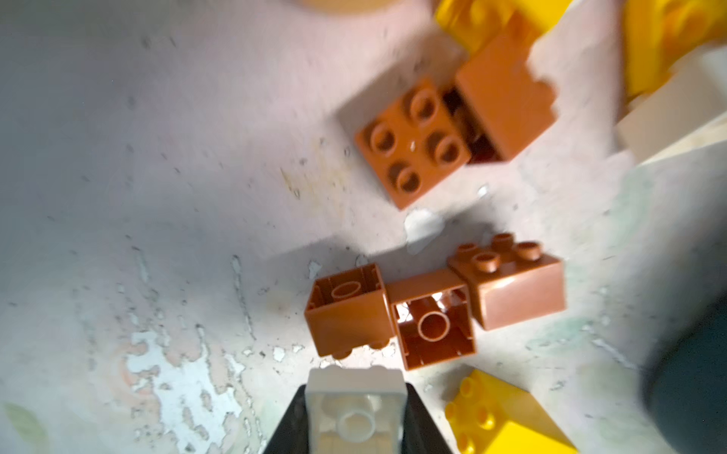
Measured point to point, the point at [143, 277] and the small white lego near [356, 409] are 11 centimetres apart.
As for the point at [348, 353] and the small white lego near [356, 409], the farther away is the point at [348, 353].
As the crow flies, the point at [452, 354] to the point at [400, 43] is 12 centimetres.
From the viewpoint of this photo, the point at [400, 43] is 10 centimetres away.
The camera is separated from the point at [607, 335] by 13 centimetres.
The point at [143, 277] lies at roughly 12 centimetres from the camera.
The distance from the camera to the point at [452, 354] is 11 centimetres.
